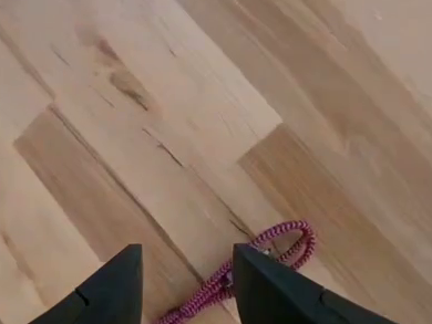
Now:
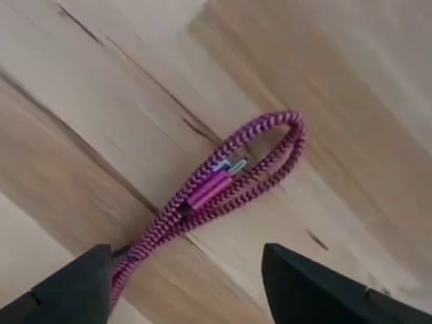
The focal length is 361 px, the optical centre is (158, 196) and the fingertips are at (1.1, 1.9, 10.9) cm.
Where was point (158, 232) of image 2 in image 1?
[203, 296]
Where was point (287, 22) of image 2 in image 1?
[304, 165]
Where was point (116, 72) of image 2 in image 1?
[190, 186]
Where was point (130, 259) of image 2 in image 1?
[180, 314]
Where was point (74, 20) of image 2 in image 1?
[167, 151]
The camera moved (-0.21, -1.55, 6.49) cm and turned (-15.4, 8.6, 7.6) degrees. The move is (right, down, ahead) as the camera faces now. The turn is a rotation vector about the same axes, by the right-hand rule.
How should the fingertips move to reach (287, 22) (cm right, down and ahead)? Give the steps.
Same point in image 1: (304, 165)
Lens distortion: small
With the camera's turn undone = (304, 165) rotated by (15.4, -8.6, -7.6) degrees = (240, 50)
Disparity in x = 240 - 287 = -47 px
Pixels from centre = 240 - 158 = 82 px
Depth = (focal length * move right - pixels from centre * move ahead) / disparity = (361 * (-0.21) - 82 * 6.49) / (-47) = (-75.81 - 532.18) / (-47) = -607.99 / (-47) = 12.9 cm
Right of the camera = (x - centre x) * depth / focal length = (287 - 158) * 12.9 / 361 = 4.6 cm
Down from the camera = (y - centre y) * depth / focal length = (22 - 196) * 12.9 / 361 = -6.2 cm
From the fingertips = (right, down, depth) - fingertips = (4.6, -6.2, 12.9) - (1.1, 1.9, 10.9) = (3.5, -8.1, 2.0) cm
Would the fingertips close on that exact spot? no
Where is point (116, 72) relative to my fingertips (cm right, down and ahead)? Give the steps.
Same point in image 1: (190, 186)
Lens distortion: small, but the shift is too small to rely on once the turn is undone
Depth ≈ 13.9 cm
Right of the camera = (x - centre x) * depth / focal length = (116 - 158) * 13.9 / 361 = -1.6 cm
Down from the camera = (y - centre y) * depth / focal length = (72 - 196) * 13.9 / 361 = -4.8 cm
From the fingertips = (right, down, depth) - fingertips = (-1.6, -4.8, 13.9) - (1.1, 1.9, 10.9) = (-2.7, -6.7, 3.0) cm
Would the fingertips close on that exact spot? no
